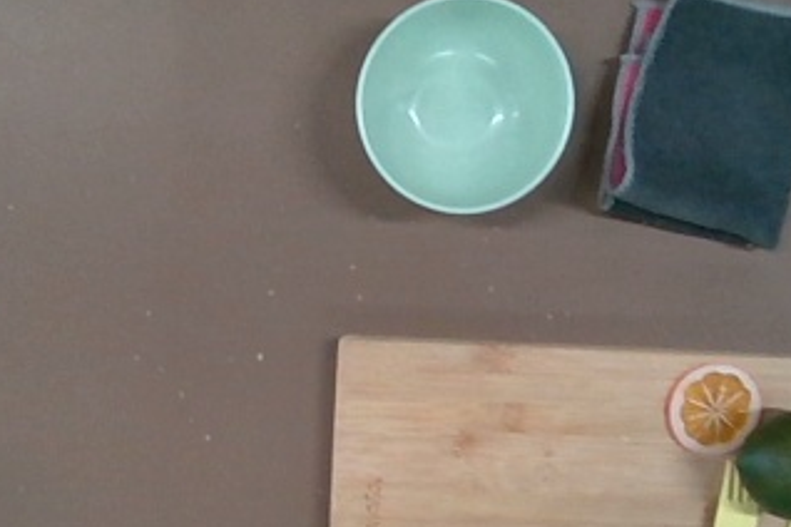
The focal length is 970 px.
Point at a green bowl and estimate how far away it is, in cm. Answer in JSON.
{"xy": [466, 85], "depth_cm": 56.4}
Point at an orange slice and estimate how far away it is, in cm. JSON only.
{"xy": [715, 401], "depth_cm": 58.8}
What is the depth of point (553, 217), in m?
0.591
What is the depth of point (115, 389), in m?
0.609
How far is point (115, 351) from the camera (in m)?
0.606
